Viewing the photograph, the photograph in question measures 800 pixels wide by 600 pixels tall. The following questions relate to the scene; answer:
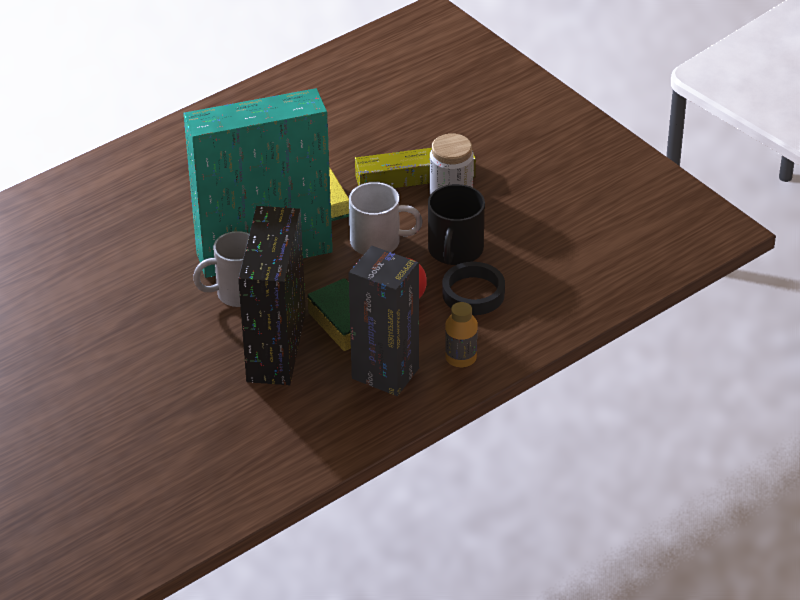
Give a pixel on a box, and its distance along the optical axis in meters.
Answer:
[384, 320], 3.095 meters

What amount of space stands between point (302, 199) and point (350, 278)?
0.29 metres

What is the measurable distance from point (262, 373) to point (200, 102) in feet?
2.26

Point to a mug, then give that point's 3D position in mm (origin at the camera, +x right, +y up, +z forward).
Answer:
(456, 224), at (86, 115, 3340)

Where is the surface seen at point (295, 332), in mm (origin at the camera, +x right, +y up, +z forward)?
(-154, -48, 3219)

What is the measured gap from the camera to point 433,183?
11.418 ft

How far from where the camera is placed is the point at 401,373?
3169mm

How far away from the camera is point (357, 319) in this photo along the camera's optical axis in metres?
3.12

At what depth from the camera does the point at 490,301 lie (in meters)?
3.30

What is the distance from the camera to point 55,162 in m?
4.65

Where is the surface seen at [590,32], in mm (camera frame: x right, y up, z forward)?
(433, 608, 4982)

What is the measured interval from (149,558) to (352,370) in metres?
0.44

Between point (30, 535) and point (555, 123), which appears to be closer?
point (30, 535)

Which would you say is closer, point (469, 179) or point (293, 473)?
point (293, 473)

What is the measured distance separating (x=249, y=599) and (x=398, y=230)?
0.76 metres

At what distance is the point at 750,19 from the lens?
5.01m

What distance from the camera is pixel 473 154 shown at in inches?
136.42

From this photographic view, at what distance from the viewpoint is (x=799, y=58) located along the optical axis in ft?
13.56

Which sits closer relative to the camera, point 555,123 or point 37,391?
point 37,391
